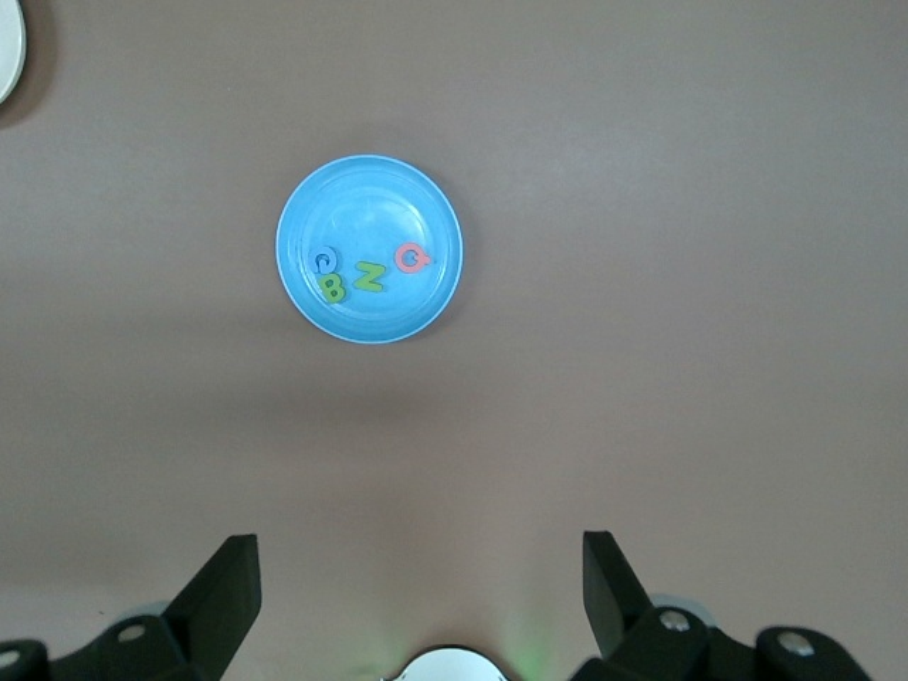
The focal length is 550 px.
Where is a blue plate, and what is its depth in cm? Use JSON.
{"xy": [371, 244], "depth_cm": 59.8}
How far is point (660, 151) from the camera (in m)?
0.574
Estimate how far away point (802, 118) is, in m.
0.564
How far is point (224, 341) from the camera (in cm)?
62.9
